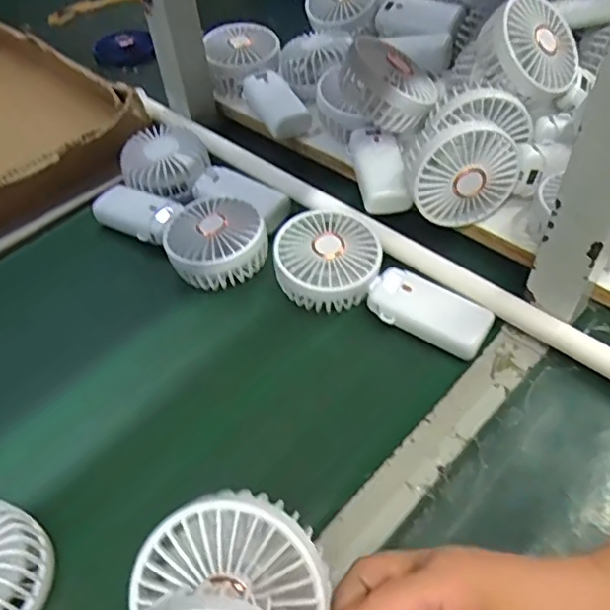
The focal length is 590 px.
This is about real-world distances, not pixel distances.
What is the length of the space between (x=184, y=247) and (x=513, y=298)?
0.270 metres

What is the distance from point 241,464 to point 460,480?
0.242 m

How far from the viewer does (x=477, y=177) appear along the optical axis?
47.1 cm

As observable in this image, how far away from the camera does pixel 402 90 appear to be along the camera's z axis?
1.602 feet

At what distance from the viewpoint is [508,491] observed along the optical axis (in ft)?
1.228

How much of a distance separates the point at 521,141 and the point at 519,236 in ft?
0.283

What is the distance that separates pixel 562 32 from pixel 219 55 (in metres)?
0.343

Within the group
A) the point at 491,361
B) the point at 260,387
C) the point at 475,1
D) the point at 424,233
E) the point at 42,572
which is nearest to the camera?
the point at 42,572

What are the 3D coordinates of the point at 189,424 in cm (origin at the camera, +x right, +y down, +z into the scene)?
(-10.9, 11.2, 55.3)

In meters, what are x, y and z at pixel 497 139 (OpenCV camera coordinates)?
(0.148, -0.127, 0.454)

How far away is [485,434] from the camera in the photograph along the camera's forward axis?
15.79 inches

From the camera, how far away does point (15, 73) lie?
2.497 ft

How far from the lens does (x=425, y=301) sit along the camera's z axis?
46.4 centimetres

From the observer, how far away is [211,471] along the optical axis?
55.2 cm

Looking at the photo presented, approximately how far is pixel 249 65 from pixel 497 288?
367mm

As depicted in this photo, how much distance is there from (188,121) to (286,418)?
0.329 metres

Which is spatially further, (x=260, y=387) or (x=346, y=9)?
(x=346, y=9)

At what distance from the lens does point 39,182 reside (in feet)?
1.871

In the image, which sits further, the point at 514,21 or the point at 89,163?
the point at 89,163

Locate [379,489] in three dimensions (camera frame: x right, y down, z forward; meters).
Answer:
(0.049, 0.121, 0.388)

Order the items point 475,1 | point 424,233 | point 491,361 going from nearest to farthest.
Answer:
point 491,361 → point 424,233 → point 475,1

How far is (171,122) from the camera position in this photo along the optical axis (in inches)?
25.15

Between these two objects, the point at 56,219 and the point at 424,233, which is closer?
the point at 424,233
